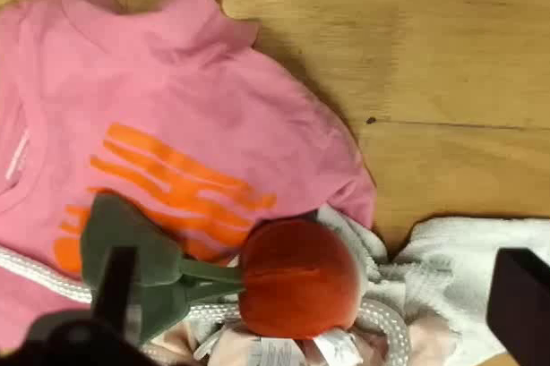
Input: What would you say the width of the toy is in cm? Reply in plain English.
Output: Width-wise, the toy comes in at 7.1 centimetres.
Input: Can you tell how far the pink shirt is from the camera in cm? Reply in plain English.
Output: The camera sees the pink shirt at a depth of 39.7 centimetres.
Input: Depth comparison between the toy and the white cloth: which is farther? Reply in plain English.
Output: Ranking the toy and the white cloth by depth, the farther comes out as the white cloth.
